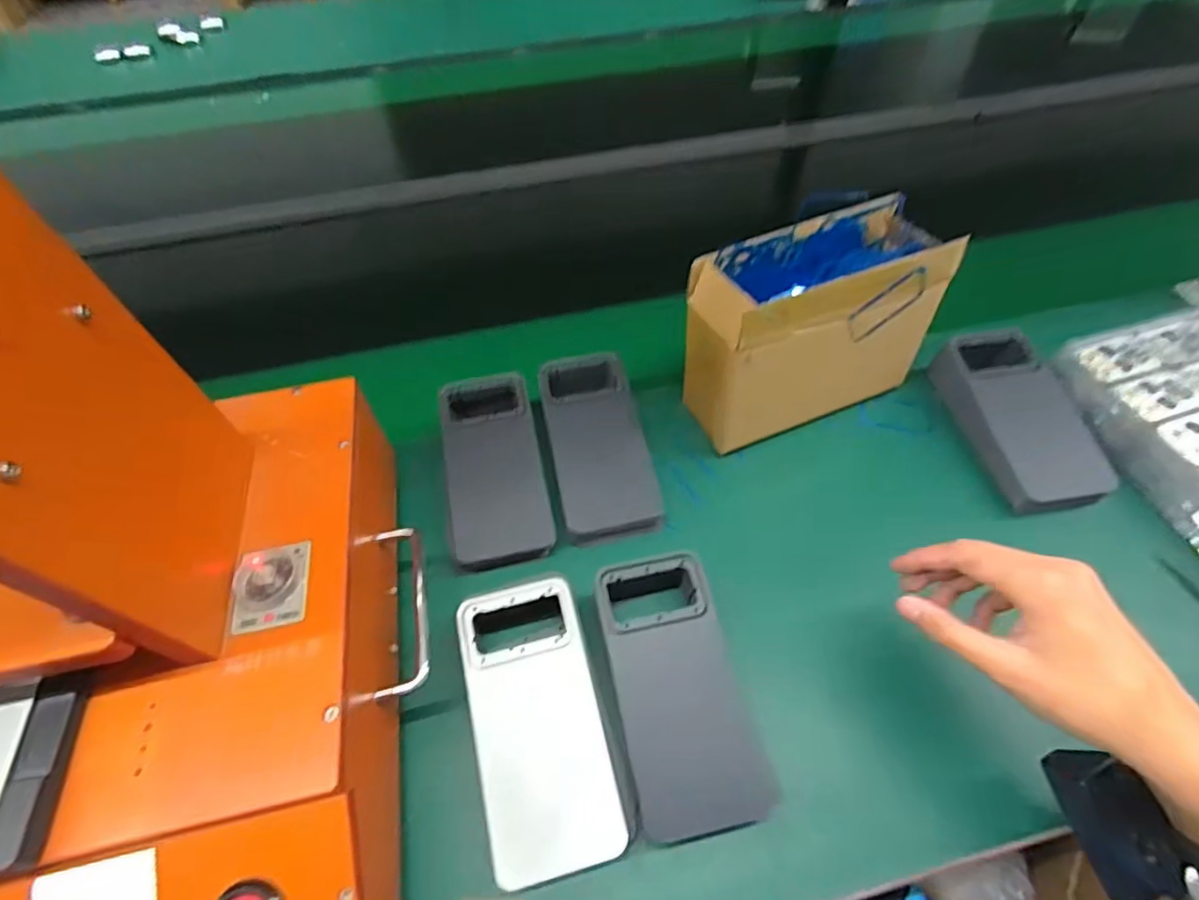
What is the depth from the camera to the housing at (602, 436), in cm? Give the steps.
Edges: (579, 357), (617, 534)
Actual size parallel to the image plane ≈ 14.9 cm
Size in pixels = √((617 - 579)² + (534 - 357)²) = 181 px
Focal length ≈ 570 px
Distance from the camera = focal length · actual size / size in pixels = 570 · 14.9 / 181 = 46.9 cm
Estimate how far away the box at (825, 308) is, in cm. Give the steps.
Edges: (684, 355), (968, 245)
Actual size parallel to the image plane ≈ 25.2 cm
Size in pixels = √((968 - 684)² + (355 - 245)²) = 305 px
Distance from the camera = focal length · actual size / size in pixels = 570 · 25.2 / 305 = 47.1 cm
